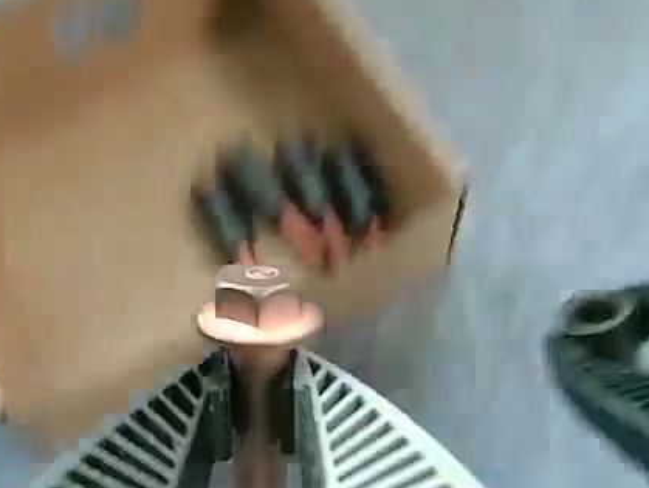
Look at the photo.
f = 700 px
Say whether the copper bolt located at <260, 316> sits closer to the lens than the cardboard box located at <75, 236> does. yes
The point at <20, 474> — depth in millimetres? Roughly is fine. Somewhere near 279 mm.
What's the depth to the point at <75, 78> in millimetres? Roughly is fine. 362 mm.
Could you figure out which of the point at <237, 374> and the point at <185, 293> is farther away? Looks like the point at <185, 293>.
